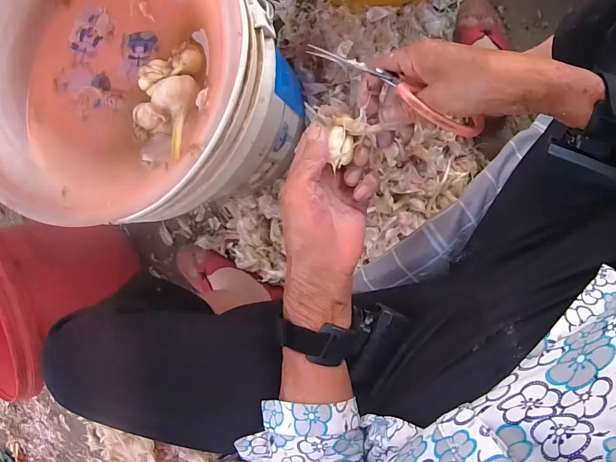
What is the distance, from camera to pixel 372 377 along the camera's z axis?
1.032ft

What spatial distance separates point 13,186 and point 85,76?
15.2 cm

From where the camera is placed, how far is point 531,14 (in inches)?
20.36

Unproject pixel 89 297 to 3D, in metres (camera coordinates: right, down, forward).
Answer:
(-0.399, 0.124, 0.623)

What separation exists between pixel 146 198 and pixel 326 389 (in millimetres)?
221

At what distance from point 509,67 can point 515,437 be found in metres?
0.23

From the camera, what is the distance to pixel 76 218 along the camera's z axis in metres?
0.32

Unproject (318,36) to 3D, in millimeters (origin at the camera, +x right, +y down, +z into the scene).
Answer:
(11, -312, 572)

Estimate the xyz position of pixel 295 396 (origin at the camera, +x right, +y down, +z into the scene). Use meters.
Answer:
(-0.012, 0.131, 0.290)

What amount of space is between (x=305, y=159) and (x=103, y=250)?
0.59 meters

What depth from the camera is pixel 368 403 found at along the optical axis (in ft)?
1.01

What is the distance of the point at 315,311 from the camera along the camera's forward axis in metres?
0.29

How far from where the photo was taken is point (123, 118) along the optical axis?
401 millimetres

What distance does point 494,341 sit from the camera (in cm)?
23.8

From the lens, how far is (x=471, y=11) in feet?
1.68

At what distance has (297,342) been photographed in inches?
11.41
